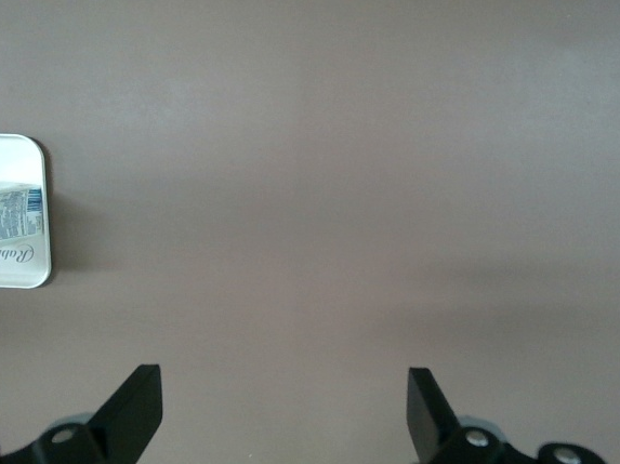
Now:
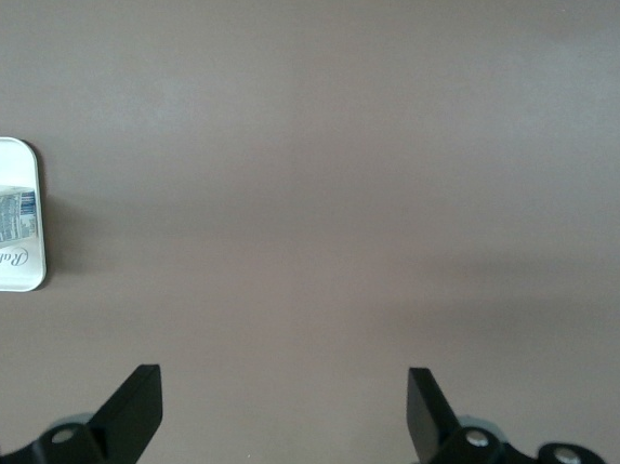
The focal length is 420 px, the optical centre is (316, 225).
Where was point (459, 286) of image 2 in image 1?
[462, 288]
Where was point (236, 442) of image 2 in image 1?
[238, 442]
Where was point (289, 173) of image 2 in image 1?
[295, 174]
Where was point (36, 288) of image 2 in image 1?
[40, 285]
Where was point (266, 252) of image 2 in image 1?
[271, 252]
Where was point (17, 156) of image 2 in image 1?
[25, 153]
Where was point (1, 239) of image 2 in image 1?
[8, 236]
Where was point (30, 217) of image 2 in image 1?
[37, 214]
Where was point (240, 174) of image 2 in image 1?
[246, 174]
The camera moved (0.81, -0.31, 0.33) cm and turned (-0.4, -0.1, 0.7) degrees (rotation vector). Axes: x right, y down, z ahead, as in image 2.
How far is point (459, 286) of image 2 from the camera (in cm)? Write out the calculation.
Same point in image 1: (462, 288)
Lens distortion: small
Corrected for the turn = (462, 288) rotated by (0.4, 0.1, -0.7) degrees = (463, 283)
Disparity in x = 463 - 459 = 4 px, too small to triangulate
Depth ~ 60.0 cm
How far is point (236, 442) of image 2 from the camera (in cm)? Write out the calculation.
Same point in image 1: (238, 442)
Lens distortion: small
Corrected for the turn = (238, 442) rotated by (0.4, 0.1, -0.7) degrees = (242, 439)
Disparity in x = 242 - 236 = 6 px, too small to triangulate
Depth ~ 64.7 cm
